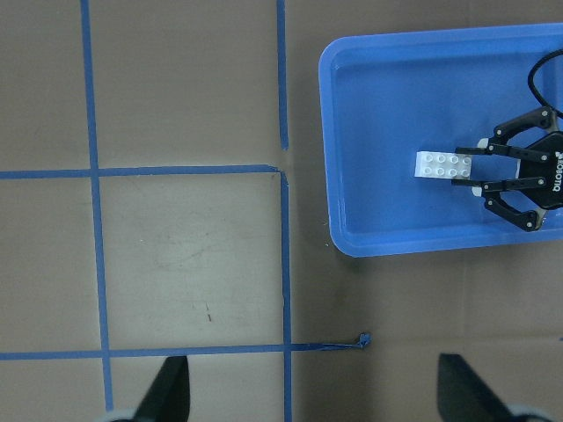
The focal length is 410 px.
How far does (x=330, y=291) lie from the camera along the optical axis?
540mm

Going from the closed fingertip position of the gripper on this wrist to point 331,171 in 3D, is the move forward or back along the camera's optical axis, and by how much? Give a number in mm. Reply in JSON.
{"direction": "forward", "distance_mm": 332}

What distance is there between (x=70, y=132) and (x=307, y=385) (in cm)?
45.0

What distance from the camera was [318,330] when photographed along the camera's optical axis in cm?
54.4

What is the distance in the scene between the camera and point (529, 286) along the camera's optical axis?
54.7 centimetres

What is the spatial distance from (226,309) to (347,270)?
0.168 metres

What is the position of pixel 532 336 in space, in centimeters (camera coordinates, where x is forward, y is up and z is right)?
(55.4, -16.9, 33.9)

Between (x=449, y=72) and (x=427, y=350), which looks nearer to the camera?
(x=449, y=72)

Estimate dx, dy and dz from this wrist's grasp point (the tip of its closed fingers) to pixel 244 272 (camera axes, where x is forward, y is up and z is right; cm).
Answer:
(37.3, -2.0, -6.4)

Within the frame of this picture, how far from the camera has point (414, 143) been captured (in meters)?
0.525

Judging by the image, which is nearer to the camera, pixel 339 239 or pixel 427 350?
pixel 339 239

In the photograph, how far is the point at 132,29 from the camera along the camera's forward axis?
0.501 meters

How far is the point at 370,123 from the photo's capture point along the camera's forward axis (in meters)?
0.520

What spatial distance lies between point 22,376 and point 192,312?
241 millimetres

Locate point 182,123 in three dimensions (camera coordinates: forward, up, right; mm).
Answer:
(514, 112, -127)

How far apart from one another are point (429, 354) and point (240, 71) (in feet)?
1.471

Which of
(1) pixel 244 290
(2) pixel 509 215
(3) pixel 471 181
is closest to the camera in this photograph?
(2) pixel 509 215

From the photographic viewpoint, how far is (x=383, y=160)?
52.5 centimetres

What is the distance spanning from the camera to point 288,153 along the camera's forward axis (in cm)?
52.1

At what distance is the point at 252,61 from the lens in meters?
0.510

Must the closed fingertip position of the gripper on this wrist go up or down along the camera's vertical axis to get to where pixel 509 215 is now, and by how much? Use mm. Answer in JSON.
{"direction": "up", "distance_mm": 54}

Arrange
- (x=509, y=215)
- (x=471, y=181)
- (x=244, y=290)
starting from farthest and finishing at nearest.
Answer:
(x=244, y=290)
(x=471, y=181)
(x=509, y=215)

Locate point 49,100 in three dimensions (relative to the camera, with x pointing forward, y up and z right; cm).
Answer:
(50.6, 13.9, -29.1)

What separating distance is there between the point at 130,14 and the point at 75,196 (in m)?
0.236

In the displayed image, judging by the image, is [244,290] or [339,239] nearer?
[339,239]

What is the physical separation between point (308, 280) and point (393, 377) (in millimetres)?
178

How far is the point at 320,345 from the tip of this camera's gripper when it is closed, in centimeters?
40.5
